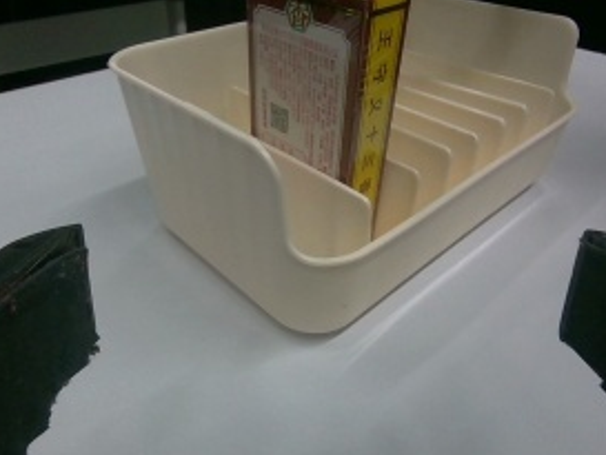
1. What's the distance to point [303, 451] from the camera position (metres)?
0.167 m.
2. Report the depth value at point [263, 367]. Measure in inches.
7.7 in.
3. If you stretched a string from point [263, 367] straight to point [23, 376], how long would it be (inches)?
5.2 in.
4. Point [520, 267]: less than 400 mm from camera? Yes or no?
Yes.
